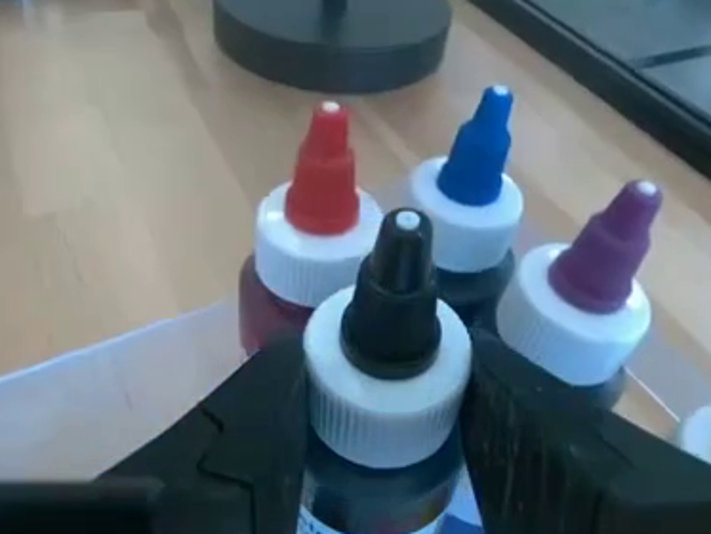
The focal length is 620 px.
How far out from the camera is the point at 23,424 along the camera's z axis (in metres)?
0.188

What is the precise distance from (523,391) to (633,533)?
0.026 m

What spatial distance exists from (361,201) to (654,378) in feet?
0.541

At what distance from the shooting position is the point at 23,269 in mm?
237

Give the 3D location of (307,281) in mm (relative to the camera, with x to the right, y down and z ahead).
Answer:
(-10, 3, 128)

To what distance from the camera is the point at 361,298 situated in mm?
95

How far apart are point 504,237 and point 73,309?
16.4cm

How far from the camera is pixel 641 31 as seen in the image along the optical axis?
107.99 inches

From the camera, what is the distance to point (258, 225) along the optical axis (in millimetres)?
130

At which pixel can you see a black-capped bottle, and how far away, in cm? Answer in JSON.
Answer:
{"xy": [385, 380], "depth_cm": 9.5}

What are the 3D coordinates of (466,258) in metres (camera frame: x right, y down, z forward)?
(0.025, -0.002, 0.143)

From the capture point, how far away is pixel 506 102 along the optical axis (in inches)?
5.15

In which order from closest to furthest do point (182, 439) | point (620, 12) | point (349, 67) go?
point (182, 439) → point (349, 67) → point (620, 12)

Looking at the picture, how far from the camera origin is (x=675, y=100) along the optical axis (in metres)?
0.364

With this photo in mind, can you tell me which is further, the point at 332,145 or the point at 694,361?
the point at 694,361

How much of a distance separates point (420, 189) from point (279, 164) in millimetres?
171

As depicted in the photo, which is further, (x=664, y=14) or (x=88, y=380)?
(x=664, y=14)

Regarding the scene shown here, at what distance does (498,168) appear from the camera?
140mm
